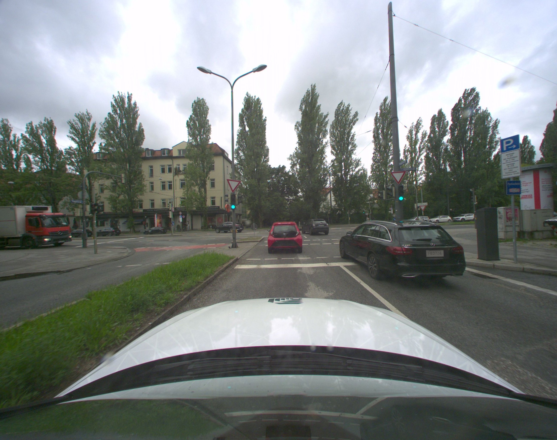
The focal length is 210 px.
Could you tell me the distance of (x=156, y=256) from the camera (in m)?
10.3

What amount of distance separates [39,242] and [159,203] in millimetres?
35019

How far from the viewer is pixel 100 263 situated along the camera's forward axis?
29.5ft

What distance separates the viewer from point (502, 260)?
21.4 feet

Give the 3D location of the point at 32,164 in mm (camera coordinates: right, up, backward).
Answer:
(-51728, 11039, -43062)

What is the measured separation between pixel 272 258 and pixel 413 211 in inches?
2159

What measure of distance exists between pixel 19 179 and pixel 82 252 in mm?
51785

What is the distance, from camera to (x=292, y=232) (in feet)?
30.5

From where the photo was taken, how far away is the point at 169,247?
1439 centimetres

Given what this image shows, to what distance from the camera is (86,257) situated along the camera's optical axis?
1045 cm

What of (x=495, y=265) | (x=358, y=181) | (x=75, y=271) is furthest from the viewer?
(x=358, y=181)

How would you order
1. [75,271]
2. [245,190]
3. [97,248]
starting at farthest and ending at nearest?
[245,190]
[97,248]
[75,271]

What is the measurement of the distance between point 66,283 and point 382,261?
8465 mm

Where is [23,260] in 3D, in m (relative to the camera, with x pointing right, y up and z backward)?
(-12.46, -1.98, -10.02)

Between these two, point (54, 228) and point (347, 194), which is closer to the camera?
point (54, 228)

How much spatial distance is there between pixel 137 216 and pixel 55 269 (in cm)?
5110

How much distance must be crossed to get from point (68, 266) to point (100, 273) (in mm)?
2620

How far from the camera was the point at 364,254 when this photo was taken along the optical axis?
5857 mm

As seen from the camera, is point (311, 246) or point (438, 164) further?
point (438, 164)

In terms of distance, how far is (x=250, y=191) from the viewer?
4131cm

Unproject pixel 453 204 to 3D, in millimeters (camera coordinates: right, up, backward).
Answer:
(42710, 3436, -51855)

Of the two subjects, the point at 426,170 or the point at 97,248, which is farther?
the point at 426,170

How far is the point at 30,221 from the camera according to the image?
17901 millimetres
